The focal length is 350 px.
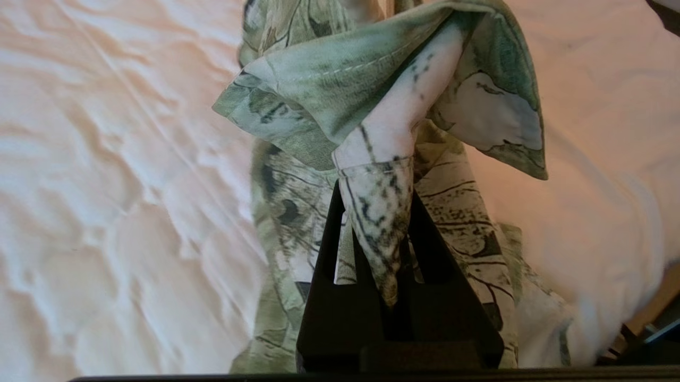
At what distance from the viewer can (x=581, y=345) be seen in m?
0.317

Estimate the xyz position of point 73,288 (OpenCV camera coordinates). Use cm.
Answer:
(-23.3, 8.4, 29.6)

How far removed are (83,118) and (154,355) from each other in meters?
0.235

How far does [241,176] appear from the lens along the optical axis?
33.3 centimetres

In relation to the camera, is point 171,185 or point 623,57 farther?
point 623,57

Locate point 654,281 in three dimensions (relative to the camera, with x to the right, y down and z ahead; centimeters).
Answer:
(31.8, 9.1, 33.8)

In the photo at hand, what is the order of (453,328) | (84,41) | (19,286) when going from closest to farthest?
(453,328), (19,286), (84,41)

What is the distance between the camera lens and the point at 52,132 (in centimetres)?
32.3

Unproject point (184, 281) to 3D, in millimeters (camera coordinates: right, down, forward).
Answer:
(-140, 81, 306)

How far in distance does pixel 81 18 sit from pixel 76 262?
25.2 cm

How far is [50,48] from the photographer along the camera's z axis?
0.341 m

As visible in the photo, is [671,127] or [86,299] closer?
[86,299]

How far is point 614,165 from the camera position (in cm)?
36.1

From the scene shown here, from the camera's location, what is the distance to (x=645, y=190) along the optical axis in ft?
1.184

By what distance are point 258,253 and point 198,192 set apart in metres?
0.083

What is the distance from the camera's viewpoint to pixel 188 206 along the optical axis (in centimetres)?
32.2

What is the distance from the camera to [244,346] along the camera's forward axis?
0.978ft

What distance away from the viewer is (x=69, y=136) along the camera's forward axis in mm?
324

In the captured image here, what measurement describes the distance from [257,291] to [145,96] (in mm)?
225

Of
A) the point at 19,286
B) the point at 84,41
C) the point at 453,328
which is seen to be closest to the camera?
the point at 453,328

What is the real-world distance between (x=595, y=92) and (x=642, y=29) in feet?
0.342

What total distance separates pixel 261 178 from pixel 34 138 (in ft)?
0.711

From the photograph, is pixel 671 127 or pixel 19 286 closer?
pixel 19 286
